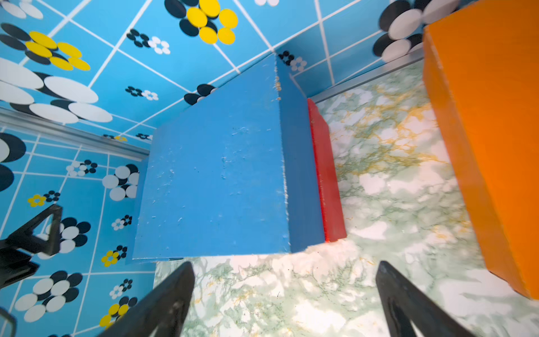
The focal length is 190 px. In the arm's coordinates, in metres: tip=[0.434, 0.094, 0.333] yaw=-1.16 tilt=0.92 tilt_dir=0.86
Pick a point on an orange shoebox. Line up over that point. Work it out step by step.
Orange shoebox: at (480, 45)
Where the gripper would land: (366, 246)
Offset right in the picture ~ 0.185 m
Offset up in the picture ~ 0.236 m
Picture right, in the arm's axes = (cos(yaw), sin(yaw)) = (cos(-1.16), sin(-1.16)) = (0.399, -0.917)
Picture up, in the arm's axes = (-sin(yaw), cos(yaw)) = (0.917, 0.399)
Move = offset right * picture right + offset up * picture up = 0.185 * (0.399, -0.917) + 0.236 * (0.917, 0.399) = (0.290, -0.075) m
New position = tip + move = (0.434, 0.094) + (0.290, -0.075) = (0.724, 0.019) m
Distance to move = sqrt(0.290**2 + (-0.075)**2) = 0.300 m
Lined up before the move (within 0.02 m)? 0.300 >= 0.02, so no
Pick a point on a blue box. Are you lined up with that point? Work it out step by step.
Blue box: at (231, 197)
Where the gripper would land: (366, 246)
Offset right in the picture ~ -0.122 m
Offset up in the picture ~ 0.060 m
Picture right, in the arm's axes = (cos(yaw), sin(yaw)) = (cos(-1.16), sin(-1.16)) = (0.399, -0.917)
Picture up, in the arm's axes = (-sin(yaw), cos(yaw)) = (0.917, 0.399)
Move = offset right * picture right + offset up * picture up = -0.122 * (0.399, -0.917) + 0.060 * (0.917, 0.399) = (0.006, 0.136) m
New position = tip + move = (0.434, 0.094) + (0.006, 0.136) = (0.440, 0.230) m
Distance to move = sqrt(0.006**2 + 0.136**2) = 0.136 m
Lined up (within 0.02 m)? 0.136 >= 0.02, so no
